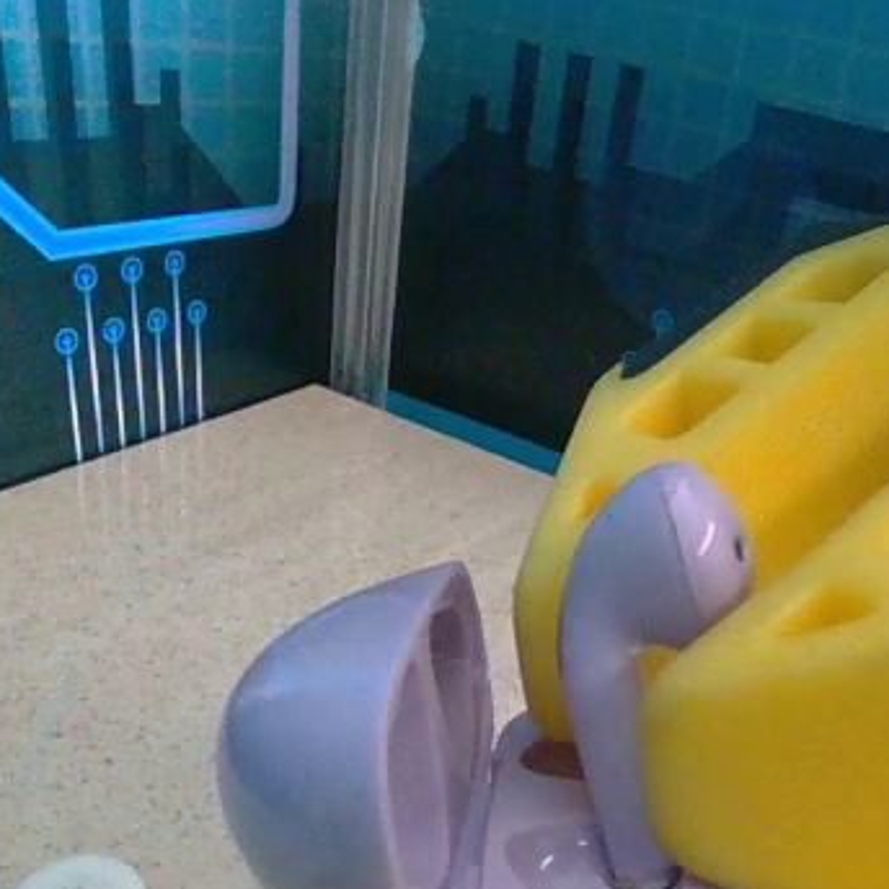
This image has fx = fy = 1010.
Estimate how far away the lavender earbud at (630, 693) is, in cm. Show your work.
True size ≈ 2.6 cm
Opposite edges: (597, 824), (689, 463)
Apparent size = √((689 - 597)² + (824 - 463)²) = 373 px
Distance = focal length · true size / apparent size = 1010 · 2.6 / 373 = 7.0 cm
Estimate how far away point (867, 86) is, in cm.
65.3
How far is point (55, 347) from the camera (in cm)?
65.0
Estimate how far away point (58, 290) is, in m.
0.635
